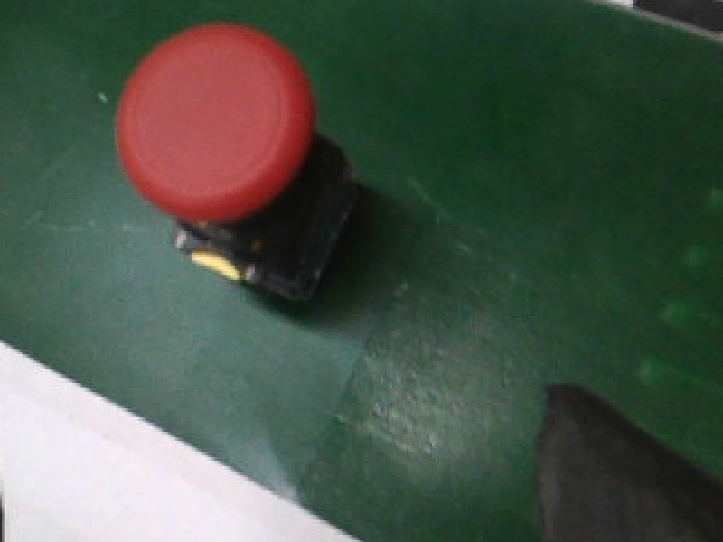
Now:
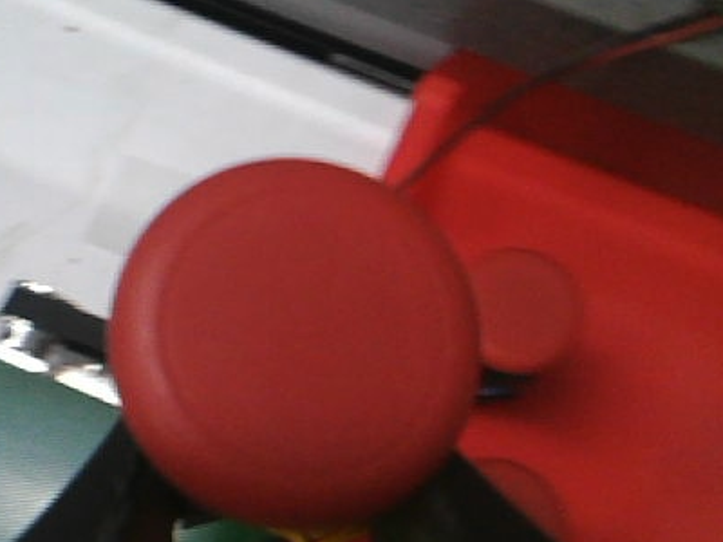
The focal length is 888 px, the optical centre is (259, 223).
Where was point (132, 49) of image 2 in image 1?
out of view
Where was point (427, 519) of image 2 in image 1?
on the gripper
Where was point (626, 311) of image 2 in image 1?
out of view
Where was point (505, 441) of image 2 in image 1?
out of view
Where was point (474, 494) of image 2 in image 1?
on the gripper
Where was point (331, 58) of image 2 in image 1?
out of view
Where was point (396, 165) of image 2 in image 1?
out of view
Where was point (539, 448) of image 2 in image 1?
out of view
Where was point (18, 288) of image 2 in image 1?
out of view
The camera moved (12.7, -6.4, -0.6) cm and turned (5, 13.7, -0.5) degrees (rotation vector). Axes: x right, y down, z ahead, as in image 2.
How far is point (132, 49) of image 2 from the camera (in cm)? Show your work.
Match in image 1: out of view, so can't triangulate
Depth ≈ 37.3 cm
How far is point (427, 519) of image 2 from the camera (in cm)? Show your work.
Match in image 1: it moves with the camera, so can't triangulate
Depth ≈ 8.3 cm
